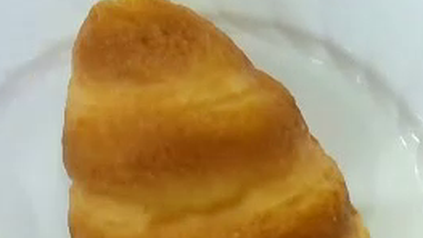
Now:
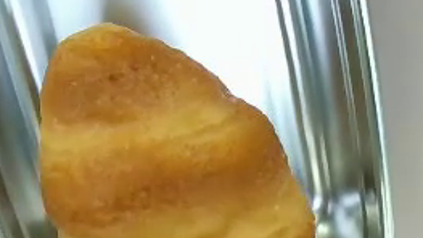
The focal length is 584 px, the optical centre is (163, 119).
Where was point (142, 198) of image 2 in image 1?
moved
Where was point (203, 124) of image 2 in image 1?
moved
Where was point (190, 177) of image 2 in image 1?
moved
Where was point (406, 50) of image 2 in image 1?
out of view
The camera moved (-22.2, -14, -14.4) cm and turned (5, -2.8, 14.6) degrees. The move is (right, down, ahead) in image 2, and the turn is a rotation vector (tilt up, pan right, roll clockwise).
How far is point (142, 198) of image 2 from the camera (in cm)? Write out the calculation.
Same point in image 1: it moved, so can't triangulate
Estimated depth ≈ 10.1 cm
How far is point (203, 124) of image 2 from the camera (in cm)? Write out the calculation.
Same point in image 1: it moved, so can't triangulate
Estimated depth ≈ 10.4 cm
